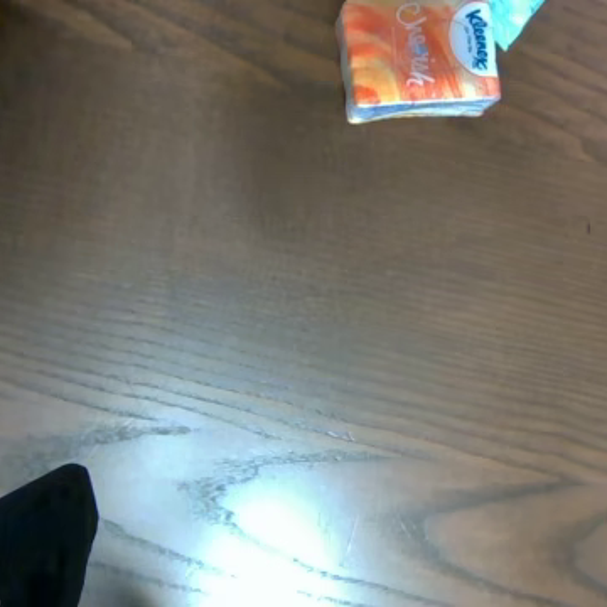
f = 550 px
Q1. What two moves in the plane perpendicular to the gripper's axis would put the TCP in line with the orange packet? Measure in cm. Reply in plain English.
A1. To face the orange packet head-on, the hand should translate 3.1 cm right and 6.9 cm up.

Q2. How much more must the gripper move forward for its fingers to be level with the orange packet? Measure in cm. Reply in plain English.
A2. The along-axis distance from the fingertips to the orange packet works out to 20.6 cm.

